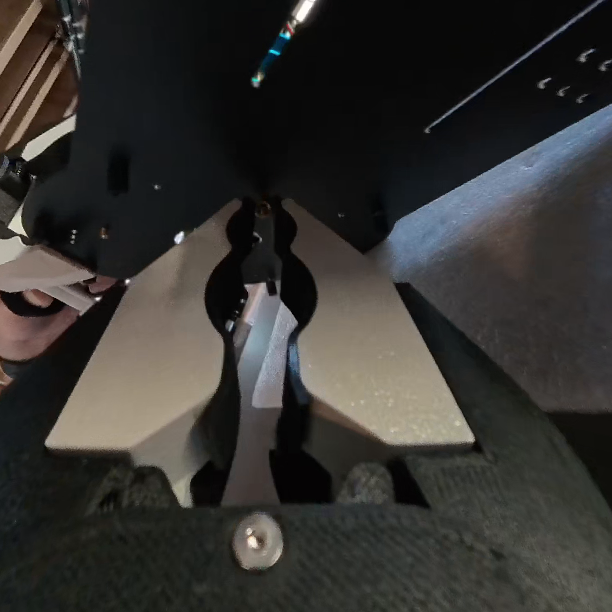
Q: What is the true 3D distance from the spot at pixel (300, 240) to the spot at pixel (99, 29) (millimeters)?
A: 64 mm
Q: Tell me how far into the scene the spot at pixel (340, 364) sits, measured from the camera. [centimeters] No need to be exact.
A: 8 cm
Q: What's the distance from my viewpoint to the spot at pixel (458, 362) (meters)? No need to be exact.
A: 0.08 m
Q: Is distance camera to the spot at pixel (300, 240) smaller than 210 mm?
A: yes
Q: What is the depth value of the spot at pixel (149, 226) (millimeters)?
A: 167 mm
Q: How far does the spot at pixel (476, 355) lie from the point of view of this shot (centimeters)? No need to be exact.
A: 8 cm
